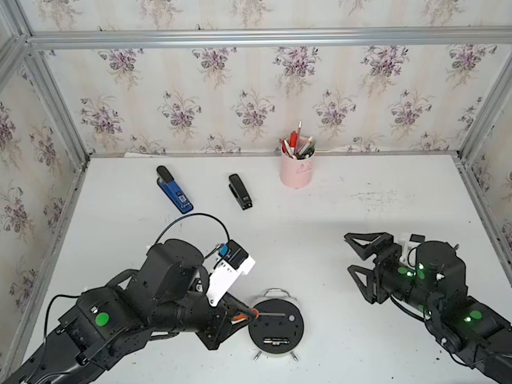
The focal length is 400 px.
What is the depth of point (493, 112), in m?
1.137
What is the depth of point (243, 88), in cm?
110.8
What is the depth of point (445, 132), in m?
1.228
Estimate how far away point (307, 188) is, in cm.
115.6
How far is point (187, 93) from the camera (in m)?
1.113
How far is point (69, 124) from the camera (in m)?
1.145
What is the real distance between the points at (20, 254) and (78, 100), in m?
0.436
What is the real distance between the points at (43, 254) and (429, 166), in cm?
112.2
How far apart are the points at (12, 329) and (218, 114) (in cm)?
74.1
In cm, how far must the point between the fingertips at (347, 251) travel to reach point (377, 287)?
10.1
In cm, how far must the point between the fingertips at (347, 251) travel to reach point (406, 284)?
14.7
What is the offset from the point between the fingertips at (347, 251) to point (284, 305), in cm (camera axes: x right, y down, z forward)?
-11.7, 13.2, 9.7
